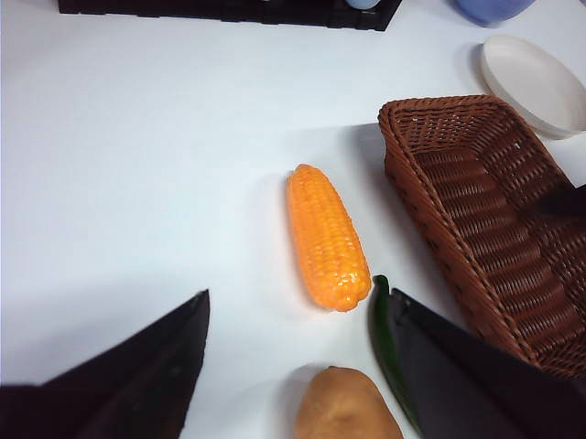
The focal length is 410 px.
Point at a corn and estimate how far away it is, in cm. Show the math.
Location: (325, 239)
Edge pixels: (292, 248), (354, 228)
Apparent size = √((354 − 292)² + (248 − 228)²) = 65 px
Real size ≈ 5.3 cm
Distance = focal length × real size / apparent size = 410 × 5.3 / 65 = 33.4 cm
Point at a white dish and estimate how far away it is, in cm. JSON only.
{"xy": [537, 81], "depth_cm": 65.6}
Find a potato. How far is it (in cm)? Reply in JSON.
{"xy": [349, 407], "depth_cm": 24.0}
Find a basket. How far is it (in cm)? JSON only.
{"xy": [486, 239], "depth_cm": 41.4}
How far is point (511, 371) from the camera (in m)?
0.082
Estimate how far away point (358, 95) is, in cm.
49.8
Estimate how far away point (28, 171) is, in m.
0.316
